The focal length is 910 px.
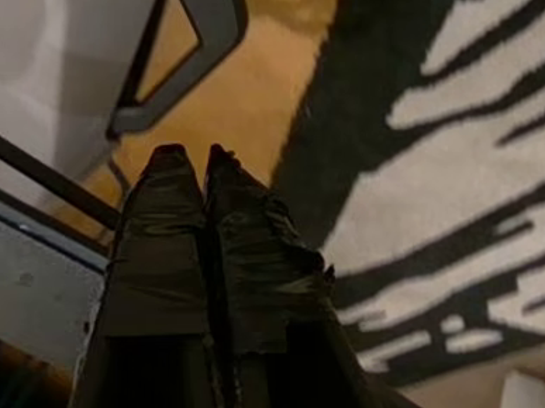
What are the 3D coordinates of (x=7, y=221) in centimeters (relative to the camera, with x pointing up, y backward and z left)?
(-0.5, -26.4, 8.0)

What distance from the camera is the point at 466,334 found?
1.14 meters

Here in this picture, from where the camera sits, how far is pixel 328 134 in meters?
0.90

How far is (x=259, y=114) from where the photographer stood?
0.90 m

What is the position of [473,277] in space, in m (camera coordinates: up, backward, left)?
(-0.083, -1.044, -0.215)

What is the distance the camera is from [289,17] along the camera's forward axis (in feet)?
2.58

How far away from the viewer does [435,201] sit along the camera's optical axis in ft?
3.10

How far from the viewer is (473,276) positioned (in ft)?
3.41

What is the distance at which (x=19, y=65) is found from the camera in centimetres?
48.5

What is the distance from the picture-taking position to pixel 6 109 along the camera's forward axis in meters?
0.51

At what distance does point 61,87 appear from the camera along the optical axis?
499 mm
